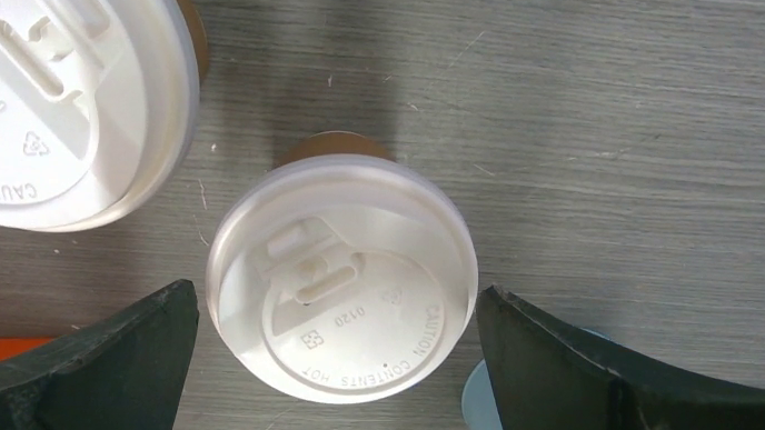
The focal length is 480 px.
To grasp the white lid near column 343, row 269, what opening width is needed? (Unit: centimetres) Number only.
8.4
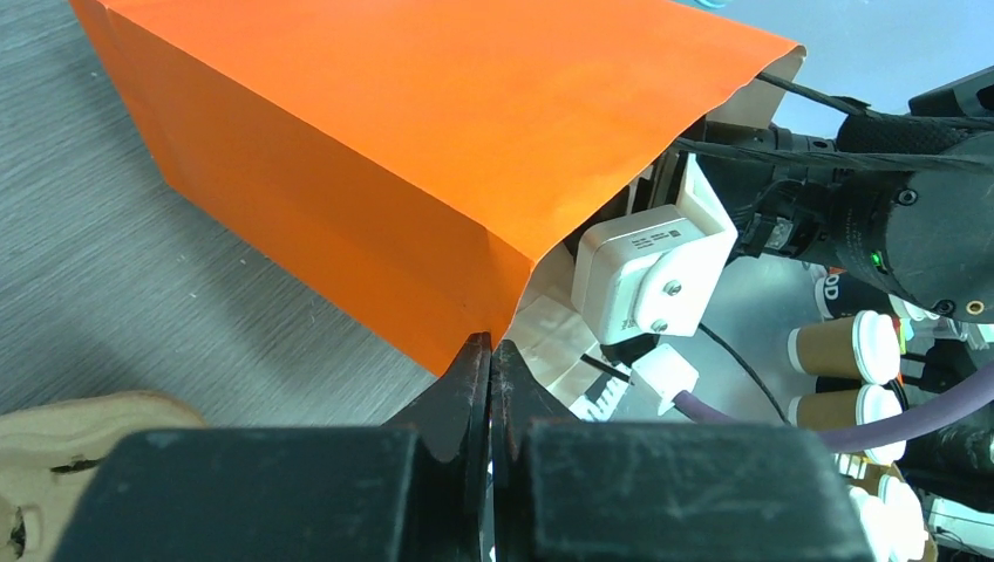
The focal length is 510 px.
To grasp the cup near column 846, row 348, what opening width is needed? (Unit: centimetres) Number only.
7.3
